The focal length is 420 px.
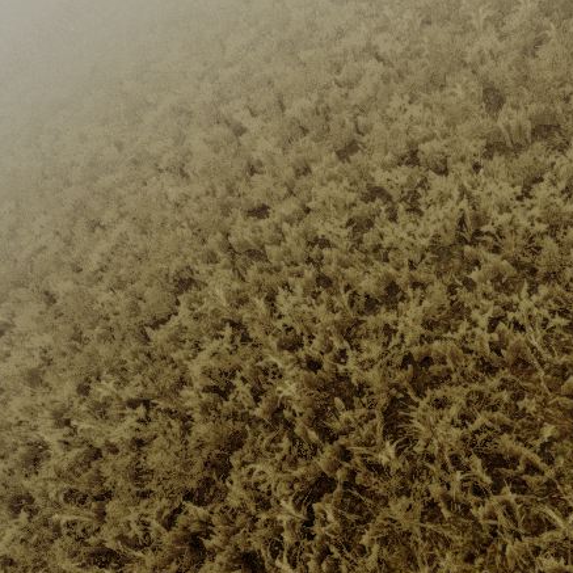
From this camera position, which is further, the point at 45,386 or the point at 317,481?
the point at 45,386

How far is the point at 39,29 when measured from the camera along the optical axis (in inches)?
978

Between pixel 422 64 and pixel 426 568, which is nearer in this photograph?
pixel 426 568

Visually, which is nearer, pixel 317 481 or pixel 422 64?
pixel 317 481

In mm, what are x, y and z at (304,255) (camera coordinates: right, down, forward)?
(239, -449, 5714)

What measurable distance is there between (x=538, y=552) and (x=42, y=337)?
6.64m

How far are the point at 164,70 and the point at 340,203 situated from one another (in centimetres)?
921

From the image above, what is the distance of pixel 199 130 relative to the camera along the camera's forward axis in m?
8.36

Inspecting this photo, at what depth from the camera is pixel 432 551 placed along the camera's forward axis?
3632 mm

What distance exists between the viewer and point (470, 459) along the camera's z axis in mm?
3530

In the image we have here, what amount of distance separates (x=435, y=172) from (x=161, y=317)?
14.7ft

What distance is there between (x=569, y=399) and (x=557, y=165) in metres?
2.36

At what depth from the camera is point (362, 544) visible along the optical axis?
12.6 feet

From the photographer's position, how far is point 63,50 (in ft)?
69.1

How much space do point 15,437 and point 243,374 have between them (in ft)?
12.5

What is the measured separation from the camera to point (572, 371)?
3.86 meters

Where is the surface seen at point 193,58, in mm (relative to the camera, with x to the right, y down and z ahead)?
(-2679, -6572, 11382)

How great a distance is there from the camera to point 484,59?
6.32 metres

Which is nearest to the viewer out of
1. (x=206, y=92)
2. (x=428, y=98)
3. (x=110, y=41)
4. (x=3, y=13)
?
(x=428, y=98)

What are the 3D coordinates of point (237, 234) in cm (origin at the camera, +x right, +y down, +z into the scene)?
(-75, -82, 635)

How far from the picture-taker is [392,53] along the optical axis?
22.9 feet

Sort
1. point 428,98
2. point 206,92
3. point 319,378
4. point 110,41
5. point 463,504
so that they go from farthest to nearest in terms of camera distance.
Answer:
point 110,41 → point 206,92 → point 428,98 → point 319,378 → point 463,504

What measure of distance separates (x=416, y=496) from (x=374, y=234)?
2995mm
